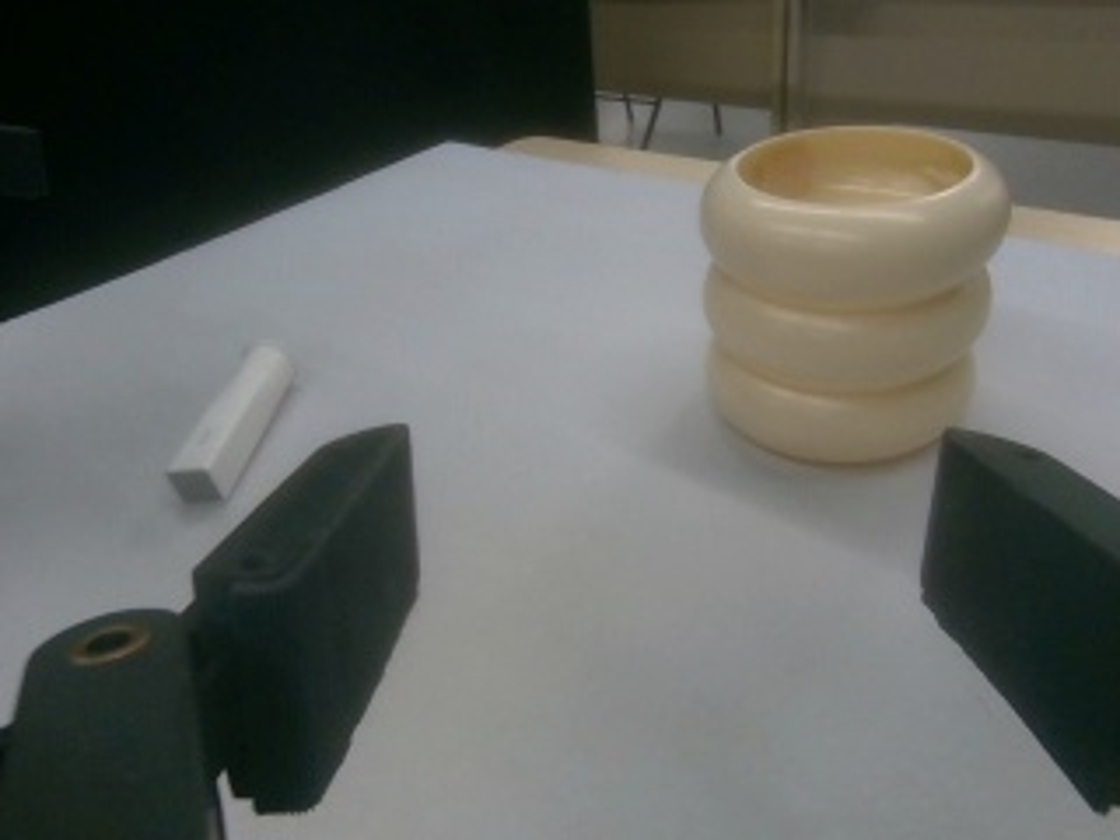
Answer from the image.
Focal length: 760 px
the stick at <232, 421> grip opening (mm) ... 25
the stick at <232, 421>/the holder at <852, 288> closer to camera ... holder
